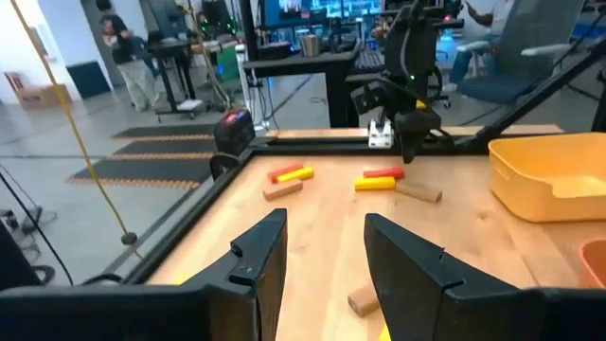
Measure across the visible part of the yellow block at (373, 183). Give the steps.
True span ≈ 7.2 cm
Endpoints: (355, 184), (395, 182)
Span in the image = √((395 - 355)² + (184 - 182)²) = 40 px
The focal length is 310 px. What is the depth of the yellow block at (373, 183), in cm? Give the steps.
Depth = focal length · true span / span in the image = 310 · 7.2 / 40 = 55.8 cm
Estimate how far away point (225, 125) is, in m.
2.517
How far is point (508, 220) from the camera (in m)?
0.454
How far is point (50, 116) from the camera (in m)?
4.939
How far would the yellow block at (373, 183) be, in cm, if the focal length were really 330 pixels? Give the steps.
Depth = focal length · true span / span in the image = 330 · 7.2 / 40 = 59.4 cm
